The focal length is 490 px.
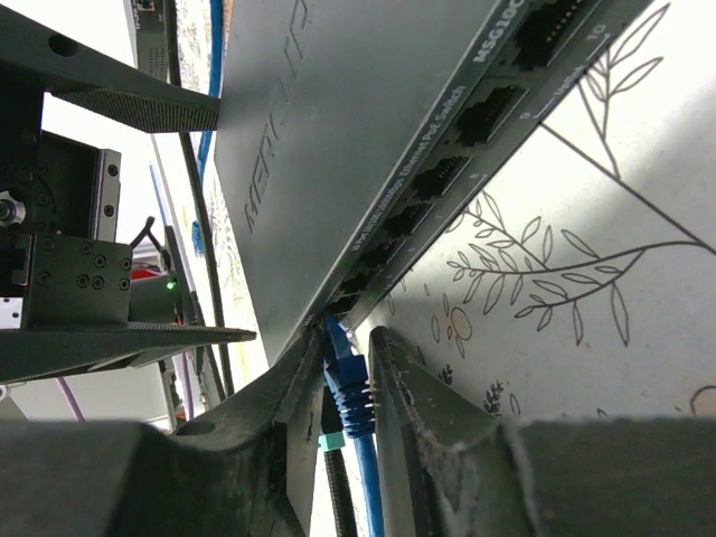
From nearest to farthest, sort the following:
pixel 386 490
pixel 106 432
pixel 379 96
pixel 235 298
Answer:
pixel 106 432 < pixel 379 96 < pixel 386 490 < pixel 235 298

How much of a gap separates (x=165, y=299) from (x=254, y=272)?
17.51 inches

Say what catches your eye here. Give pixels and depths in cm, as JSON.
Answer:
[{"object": "blue moulded plug", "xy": [349, 392], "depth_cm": 13.9}]

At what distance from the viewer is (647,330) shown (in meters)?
0.07

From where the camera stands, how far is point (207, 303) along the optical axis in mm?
487

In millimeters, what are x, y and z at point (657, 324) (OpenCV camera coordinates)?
(45, 8, 72)

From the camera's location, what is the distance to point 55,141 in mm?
215

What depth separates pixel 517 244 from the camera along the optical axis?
95mm

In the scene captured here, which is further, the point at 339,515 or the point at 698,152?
the point at 339,515

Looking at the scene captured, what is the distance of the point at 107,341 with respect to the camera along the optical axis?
0.602ft

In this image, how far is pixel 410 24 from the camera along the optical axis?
0.07m

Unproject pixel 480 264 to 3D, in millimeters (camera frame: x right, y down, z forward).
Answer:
(27, -1, 105)

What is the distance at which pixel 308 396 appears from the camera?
0.331ft

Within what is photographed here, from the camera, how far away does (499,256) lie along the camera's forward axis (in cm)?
10.0

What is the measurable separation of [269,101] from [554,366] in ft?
0.33

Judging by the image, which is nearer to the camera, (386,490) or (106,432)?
(106,432)

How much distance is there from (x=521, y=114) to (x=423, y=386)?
0.05 m

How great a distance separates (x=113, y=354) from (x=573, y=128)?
0.577ft
